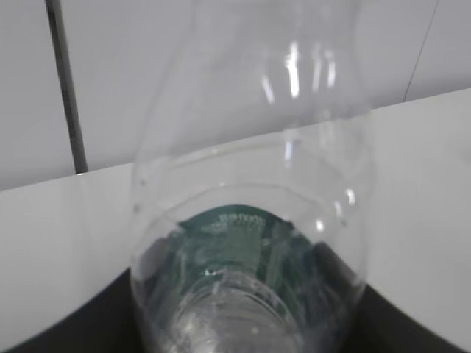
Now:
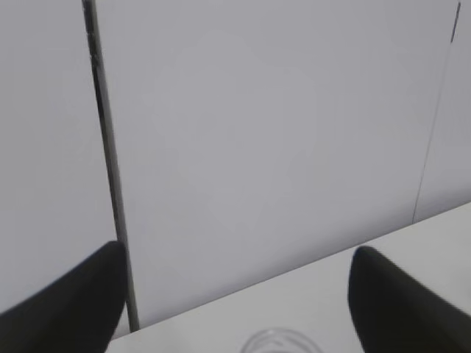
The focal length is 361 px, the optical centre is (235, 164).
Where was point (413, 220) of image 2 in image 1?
[402, 102]
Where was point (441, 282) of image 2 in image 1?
[432, 146]
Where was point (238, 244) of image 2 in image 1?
[208, 90]
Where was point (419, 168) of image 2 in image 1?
[418, 35]
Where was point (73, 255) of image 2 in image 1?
out of view
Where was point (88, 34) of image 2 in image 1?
out of view
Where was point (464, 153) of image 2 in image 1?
[465, 27]
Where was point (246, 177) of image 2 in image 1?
out of view
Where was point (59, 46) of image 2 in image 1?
out of view
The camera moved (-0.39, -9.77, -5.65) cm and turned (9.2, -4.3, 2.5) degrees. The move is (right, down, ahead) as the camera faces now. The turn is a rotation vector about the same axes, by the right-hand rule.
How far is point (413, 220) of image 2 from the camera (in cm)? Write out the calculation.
Match in image 1: (402, 102)
Lens distortion: small
Corrected for the turn = (402, 102) rotated by (-9.2, 4.3, -2.5) degrees = (431, 151)
Shift in y = 151 − 220 = -69 px
Pixels from centre = 151 − 164 = -13 px
Depth = (focal length × move down − pixels from centre × move ahead) / shift = (361 × (-9.77) − (-13) × (-5.65)) / (-69) = (-3526.97 − 73.45) / (-69) = -3600.42 / (-69) = 52.2 cm
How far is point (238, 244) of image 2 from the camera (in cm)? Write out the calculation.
Match in image 1: (208, 90)
Lens distortion: small
Corrected for the turn = (208, 90) rotated by (-9.2, 4.3, -2.5) degrees = (234, 150)
Shift in y = 150 − 244 = -94 px
Pixels from centre = 150 − 164 = -14 px
Depth = (focal length × move down − pixels from centre × move ahead) / shift = (361 × (-9.77) − (-14) × (-5.65)) / (-94) = (-3526.97 − 79.1) / (-94) = -3606.07 / (-94) = 38.4 cm
